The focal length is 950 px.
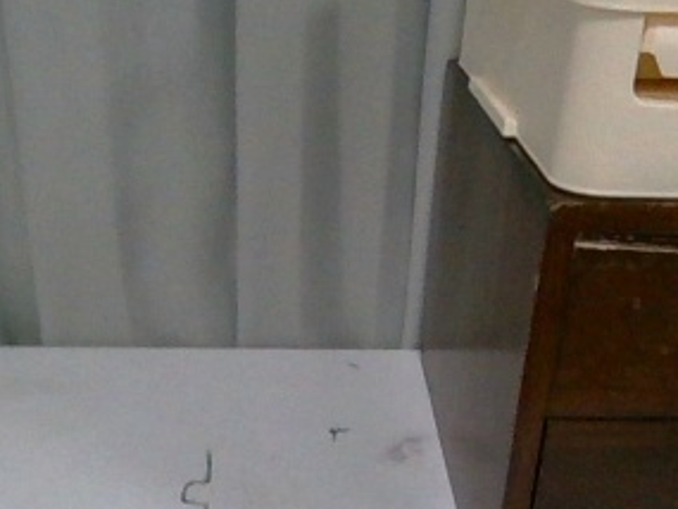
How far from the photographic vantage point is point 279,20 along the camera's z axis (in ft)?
1.964

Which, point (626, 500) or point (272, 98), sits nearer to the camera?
point (626, 500)

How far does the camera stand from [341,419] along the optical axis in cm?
62.3

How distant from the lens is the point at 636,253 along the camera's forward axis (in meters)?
0.372

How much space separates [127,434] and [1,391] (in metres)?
0.107

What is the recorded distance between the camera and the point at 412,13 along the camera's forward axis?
60.7cm

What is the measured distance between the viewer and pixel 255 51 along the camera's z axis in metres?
0.605

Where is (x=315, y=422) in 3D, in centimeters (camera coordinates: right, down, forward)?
(-1.6, 11.0, 61.8)

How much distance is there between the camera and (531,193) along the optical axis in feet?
1.275

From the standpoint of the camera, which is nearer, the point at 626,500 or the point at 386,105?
the point at 626,500

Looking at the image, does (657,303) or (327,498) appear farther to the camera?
(327,498)

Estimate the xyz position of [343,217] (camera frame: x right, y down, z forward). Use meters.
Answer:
(0.003, -0.024, 0.659)

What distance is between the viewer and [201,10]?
0.601 m

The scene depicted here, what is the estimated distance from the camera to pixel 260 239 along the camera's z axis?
0.660 metres

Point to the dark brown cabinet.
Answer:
[484, 350]

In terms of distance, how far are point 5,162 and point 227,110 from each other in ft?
0.498

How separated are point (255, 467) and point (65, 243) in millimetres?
211

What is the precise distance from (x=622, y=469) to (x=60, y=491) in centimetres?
31.8
